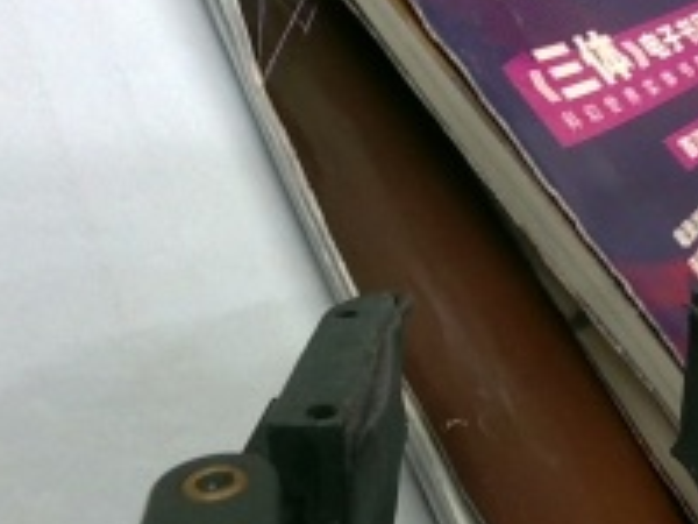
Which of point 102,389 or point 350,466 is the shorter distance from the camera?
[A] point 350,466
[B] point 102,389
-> A
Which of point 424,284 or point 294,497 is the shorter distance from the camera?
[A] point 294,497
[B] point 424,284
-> A
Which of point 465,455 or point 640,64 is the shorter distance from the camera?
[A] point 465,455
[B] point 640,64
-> A
